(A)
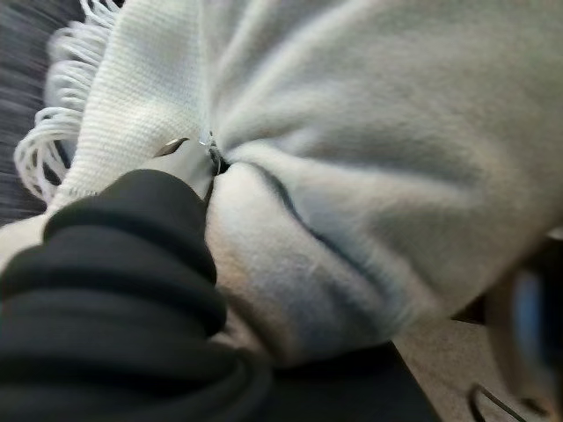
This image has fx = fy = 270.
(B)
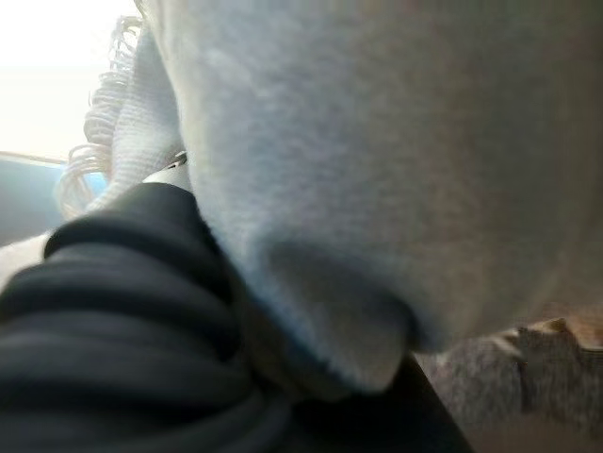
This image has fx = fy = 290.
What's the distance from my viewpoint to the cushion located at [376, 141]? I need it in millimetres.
56
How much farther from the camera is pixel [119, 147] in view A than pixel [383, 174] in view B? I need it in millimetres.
36
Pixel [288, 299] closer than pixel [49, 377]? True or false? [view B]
false
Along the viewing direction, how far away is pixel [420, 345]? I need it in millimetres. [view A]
364
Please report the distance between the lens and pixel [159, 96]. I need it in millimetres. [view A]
97
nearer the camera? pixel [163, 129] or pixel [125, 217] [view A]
pixel [125, 217]
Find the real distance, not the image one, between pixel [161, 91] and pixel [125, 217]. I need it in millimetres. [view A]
61
